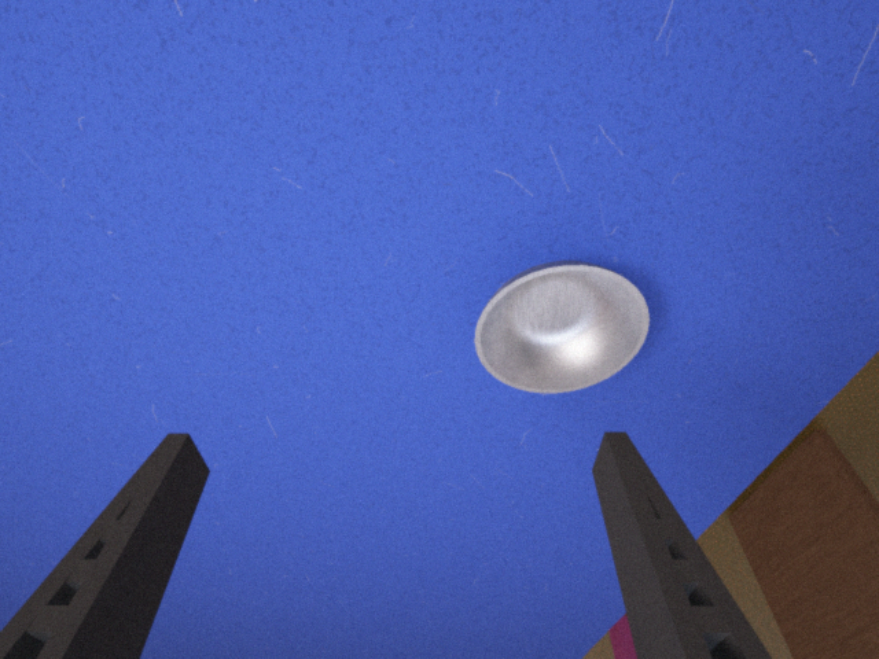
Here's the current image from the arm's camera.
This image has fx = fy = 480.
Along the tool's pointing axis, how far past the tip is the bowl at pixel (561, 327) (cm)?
Around 15.7 centimetres
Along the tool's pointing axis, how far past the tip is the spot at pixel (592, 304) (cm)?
Around 15.7 centimetres
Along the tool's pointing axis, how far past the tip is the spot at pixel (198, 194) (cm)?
Around 16.1 centimetres
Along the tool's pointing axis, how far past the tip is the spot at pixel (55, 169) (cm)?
Around 16.1 centimetres
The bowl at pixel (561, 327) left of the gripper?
No
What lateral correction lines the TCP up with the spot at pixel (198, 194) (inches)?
4.3 inches to the left
